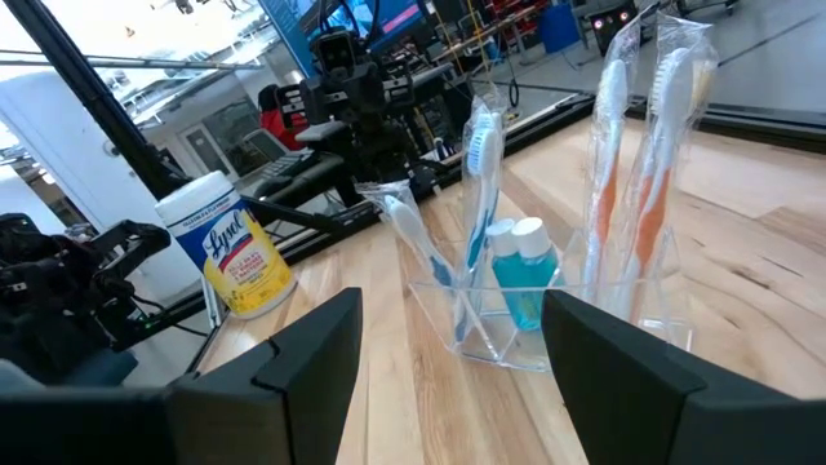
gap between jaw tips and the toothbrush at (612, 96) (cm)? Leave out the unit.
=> 20.4
